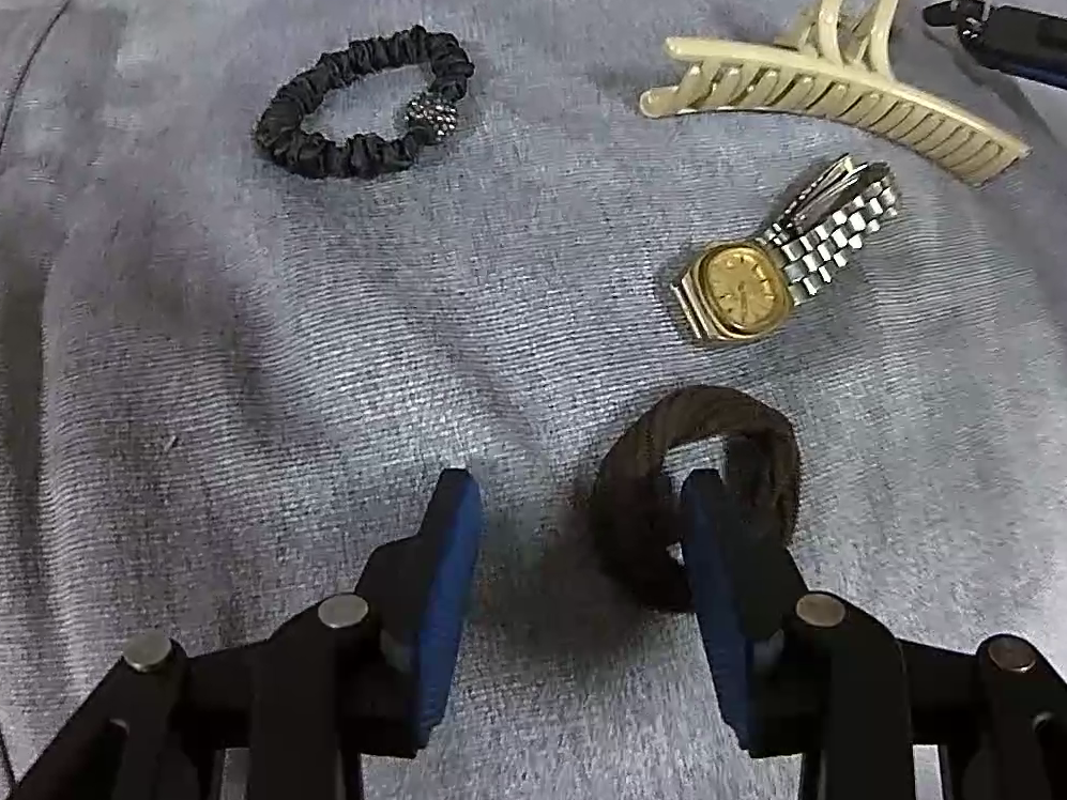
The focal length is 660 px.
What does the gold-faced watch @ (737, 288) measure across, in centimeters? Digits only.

2.2

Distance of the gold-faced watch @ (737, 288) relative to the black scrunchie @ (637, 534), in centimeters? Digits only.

6.1

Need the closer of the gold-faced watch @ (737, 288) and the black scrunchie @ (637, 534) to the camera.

black scrunchie

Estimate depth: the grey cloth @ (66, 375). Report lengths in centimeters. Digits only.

11.4

